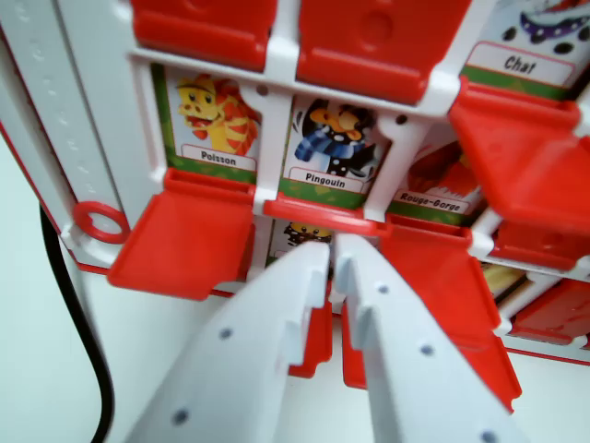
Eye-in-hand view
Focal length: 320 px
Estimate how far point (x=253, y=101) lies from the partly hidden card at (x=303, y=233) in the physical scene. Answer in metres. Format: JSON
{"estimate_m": 0.050}
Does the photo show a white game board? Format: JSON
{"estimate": true}
